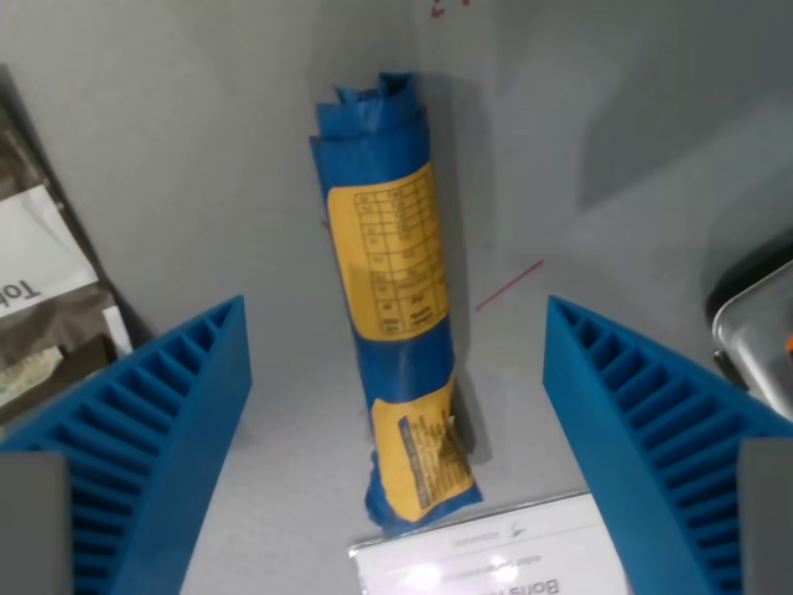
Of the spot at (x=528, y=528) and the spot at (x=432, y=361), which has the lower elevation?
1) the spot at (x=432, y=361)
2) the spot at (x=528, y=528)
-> 2
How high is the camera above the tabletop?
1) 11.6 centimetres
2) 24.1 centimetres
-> 2
